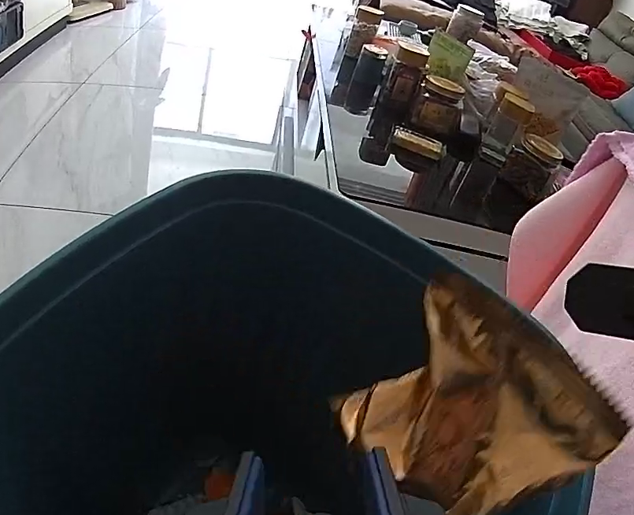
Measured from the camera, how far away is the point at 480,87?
2.930 feet

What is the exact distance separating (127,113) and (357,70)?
2.704ft

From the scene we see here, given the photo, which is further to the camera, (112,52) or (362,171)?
(112,52)

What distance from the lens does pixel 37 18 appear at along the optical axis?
163.1 centimetres

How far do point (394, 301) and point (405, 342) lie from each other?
0.064ft

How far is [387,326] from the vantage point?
0.678ft

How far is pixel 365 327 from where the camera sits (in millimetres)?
212

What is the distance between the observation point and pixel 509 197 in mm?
858

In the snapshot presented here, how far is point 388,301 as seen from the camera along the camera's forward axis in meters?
0.202

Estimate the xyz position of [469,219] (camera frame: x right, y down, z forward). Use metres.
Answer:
(0.252, -0.069, 0.781)

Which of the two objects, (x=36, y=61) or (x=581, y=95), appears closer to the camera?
(x=581, y=95)

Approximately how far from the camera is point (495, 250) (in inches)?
28.93

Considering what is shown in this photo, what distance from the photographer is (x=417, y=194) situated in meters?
0.786

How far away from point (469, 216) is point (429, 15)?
137.9 centimetres

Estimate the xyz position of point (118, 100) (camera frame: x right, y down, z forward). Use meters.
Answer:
(-0.666, -0.559, 1.504)

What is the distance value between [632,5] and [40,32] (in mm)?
3232

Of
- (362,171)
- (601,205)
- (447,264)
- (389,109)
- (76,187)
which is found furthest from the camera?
(76,187)

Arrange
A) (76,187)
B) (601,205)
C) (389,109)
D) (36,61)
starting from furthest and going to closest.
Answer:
(36,61) → (76,187) → (389,109) → (601,205)

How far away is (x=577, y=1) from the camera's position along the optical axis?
2514 mm

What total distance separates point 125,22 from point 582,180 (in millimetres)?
2422

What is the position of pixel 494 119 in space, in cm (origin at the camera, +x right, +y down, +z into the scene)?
(33.0, -27.0, 84.9)

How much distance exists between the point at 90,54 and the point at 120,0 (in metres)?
0.820

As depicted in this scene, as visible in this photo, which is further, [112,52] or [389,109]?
[112,52]
